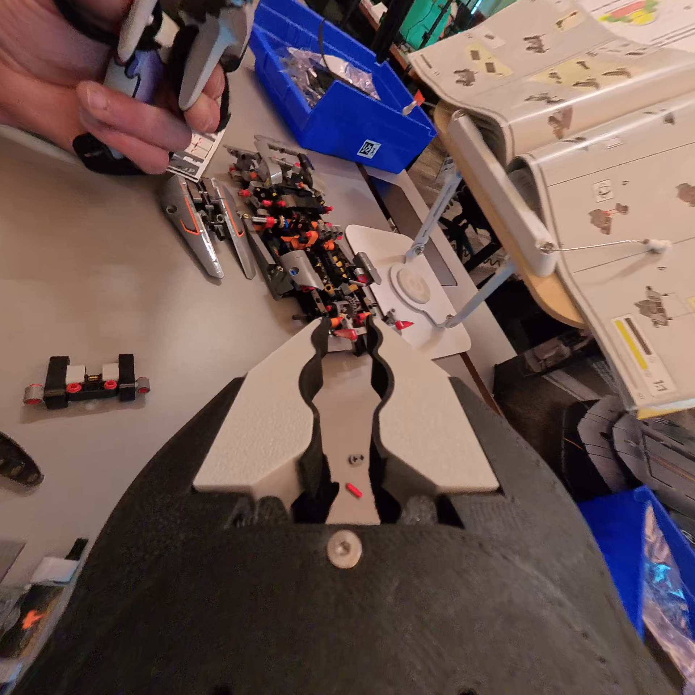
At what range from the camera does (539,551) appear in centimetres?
5.3

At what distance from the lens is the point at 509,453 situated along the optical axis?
0.231ft

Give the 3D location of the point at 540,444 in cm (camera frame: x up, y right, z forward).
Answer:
(-13.0, 25.9, 39.1)

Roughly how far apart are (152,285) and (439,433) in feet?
0.818

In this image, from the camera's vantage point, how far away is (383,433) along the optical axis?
7.5 cm

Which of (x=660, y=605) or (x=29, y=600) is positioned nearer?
(x=29, y=600)

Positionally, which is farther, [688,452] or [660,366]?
[688,452]

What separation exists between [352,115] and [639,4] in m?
0.353

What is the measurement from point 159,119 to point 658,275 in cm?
38.6

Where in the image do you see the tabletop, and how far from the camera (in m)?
(113, 293), 0.214 m

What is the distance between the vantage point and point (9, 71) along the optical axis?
0.174 metres

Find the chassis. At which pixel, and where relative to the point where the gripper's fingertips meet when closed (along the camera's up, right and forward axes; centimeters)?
(300,259), offset (6.7, -4.4, 11.8)

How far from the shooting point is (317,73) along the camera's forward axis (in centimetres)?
45.9

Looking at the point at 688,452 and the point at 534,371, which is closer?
the point at 688,452

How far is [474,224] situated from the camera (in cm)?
223.4

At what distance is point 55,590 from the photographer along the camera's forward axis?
12.6 cm

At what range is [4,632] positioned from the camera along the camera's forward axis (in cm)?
11.6

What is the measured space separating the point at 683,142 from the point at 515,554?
38.0 cm

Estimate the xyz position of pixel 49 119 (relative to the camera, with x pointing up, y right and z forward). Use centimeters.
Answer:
(14.9, -19.5, 19.0)
